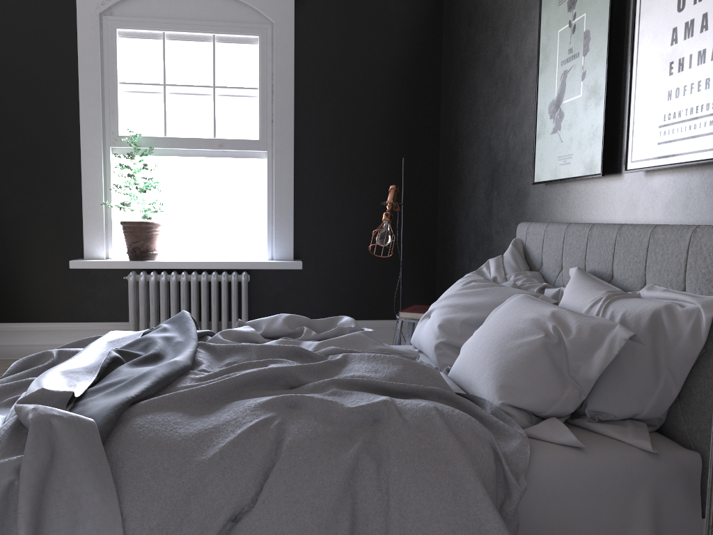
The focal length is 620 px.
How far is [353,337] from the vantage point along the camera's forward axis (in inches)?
112

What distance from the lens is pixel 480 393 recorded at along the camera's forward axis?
7.39 feet

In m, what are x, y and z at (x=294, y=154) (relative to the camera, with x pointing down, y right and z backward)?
(-1.16, -0.58, -5.73)

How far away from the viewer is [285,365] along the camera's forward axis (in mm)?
2493

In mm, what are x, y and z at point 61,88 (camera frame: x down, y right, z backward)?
(-1675, -2586, -5415)

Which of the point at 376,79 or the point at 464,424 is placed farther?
the point at 376,79

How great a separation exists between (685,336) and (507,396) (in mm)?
605

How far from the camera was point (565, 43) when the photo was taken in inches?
128

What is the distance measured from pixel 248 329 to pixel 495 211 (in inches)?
85.7

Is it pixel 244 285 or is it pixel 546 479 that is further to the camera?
pixel 244 285

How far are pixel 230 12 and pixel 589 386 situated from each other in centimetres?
472

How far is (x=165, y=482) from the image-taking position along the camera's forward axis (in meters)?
1.71

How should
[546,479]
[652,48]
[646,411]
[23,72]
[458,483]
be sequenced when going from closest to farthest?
[458,483] < [546,479] < [646,411] < [652,48] < [23,72]

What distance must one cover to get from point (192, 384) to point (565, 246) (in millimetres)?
1853

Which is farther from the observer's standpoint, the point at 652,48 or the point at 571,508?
the point at 652,48

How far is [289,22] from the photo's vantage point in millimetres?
5475

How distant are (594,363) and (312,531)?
3.48 feet

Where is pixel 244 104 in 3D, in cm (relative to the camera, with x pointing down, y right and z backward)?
(-158, -101, -555)

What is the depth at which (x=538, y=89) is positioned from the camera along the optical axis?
3.58 meters

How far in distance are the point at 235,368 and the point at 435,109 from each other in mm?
4105

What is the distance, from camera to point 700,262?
6.71 ft

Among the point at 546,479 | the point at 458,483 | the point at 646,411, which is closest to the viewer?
the point at 458,483

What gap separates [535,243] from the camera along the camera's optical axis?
333cm
